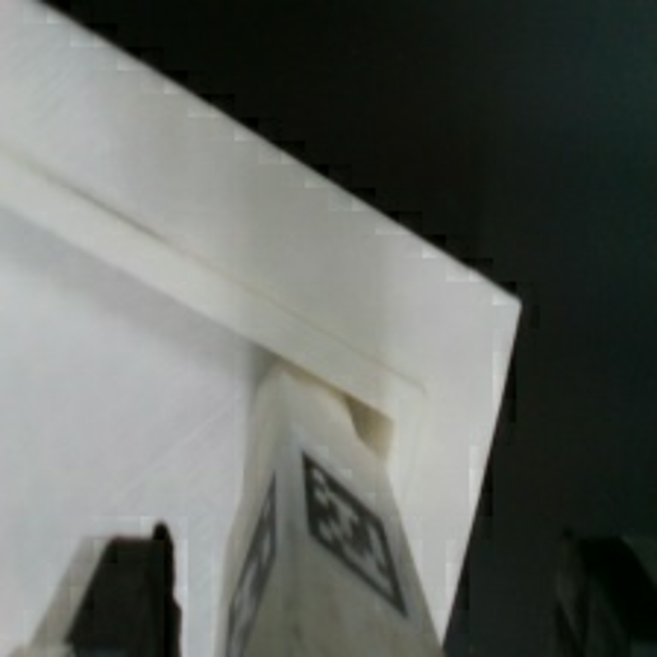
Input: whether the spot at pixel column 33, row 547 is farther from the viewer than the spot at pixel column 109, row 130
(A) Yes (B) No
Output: A
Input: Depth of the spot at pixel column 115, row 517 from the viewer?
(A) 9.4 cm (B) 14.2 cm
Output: B
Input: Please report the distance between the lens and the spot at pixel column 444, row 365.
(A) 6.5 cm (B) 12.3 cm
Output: B
